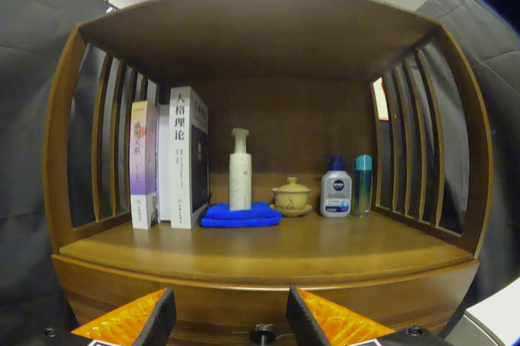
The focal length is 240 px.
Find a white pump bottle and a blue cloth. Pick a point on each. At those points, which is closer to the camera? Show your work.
White pump bottle: pixel (241, 158), depth ≈ 44.0 cm
Blue cloth: pixel (260, 216), depth ≈ 39.2 cm
Compare the depths: 39.2 < 44.0
Answer: blue cloth
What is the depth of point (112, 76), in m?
0.34
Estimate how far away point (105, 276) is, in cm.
21.8
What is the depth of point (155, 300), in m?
0.13
